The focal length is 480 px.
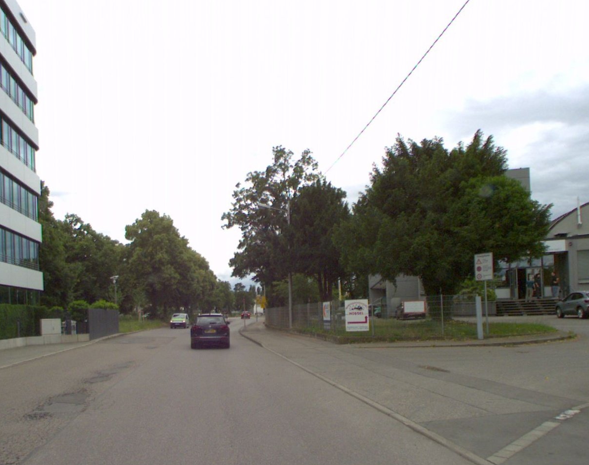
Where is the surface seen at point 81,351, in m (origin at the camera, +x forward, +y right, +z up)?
(20.18, -9.90, -5.34)

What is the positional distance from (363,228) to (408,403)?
566 inches

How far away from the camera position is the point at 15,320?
22.0 metres

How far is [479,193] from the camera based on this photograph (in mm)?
20685

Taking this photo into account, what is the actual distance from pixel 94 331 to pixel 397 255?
18.2 metres

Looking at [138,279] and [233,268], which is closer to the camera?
[233,268]

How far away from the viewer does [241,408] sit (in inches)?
285

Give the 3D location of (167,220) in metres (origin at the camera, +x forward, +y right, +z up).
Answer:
(70.18, -19.27, 1.92)

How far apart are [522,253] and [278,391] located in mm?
14607

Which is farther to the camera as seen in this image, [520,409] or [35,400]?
[35,400]

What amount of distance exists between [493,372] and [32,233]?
99.9ft

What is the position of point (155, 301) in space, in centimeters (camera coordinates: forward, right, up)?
(6089, -1875, -894)

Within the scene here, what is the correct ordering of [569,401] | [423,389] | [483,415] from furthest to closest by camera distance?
[423,389], [569,401], [483,415]

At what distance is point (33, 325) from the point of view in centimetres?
2372

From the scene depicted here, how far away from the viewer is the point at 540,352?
582 inches

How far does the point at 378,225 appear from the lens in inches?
852

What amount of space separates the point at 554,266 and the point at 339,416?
37.2 meters

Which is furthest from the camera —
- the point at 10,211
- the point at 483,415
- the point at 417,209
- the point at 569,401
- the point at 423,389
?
the point at 10,211

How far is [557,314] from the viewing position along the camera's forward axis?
36.7 meters

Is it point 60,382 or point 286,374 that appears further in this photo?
point 286,374

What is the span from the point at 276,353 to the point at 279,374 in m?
6.93

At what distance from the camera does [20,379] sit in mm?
10684

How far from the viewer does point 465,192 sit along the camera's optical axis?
22005 millimetres
